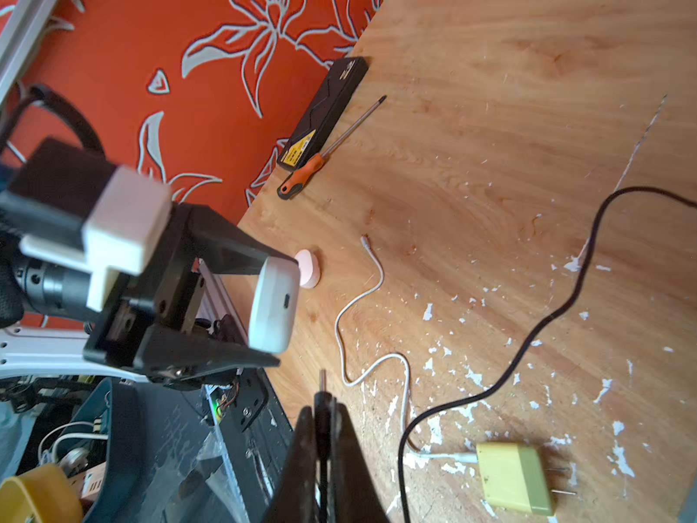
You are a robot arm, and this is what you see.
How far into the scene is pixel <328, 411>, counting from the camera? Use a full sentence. As far as I can tell, pixel <328, 411> is 8.9 centimetres from the camera.
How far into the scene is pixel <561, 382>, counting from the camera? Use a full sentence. As far as I can tell, pixel <561, 382> is 26.7 centimetres from the camera.
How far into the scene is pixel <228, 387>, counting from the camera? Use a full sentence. As far as I can tell, pixel <228, 387> is 48.3 centimetres from the camera.
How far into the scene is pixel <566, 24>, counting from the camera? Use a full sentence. As far as I can tell, pixel <566, 24> is 38.0 centimetres from the camera.
